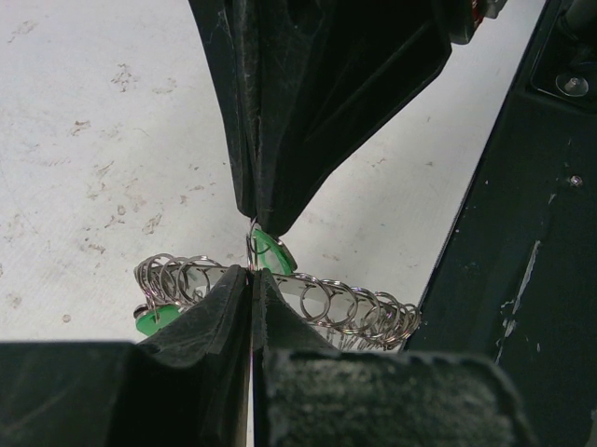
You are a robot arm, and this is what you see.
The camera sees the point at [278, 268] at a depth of 153 mm.
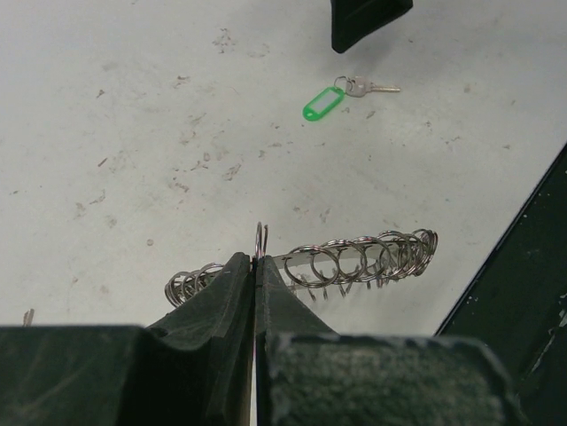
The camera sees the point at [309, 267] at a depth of 331 mm.
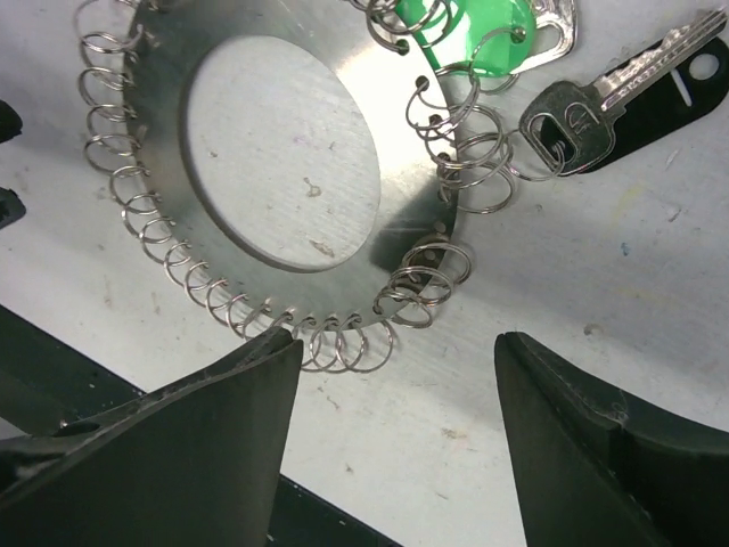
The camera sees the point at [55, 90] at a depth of 220 mm.
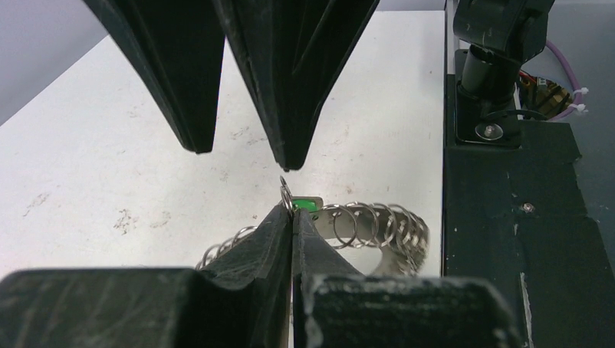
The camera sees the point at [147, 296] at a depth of 32 mm.
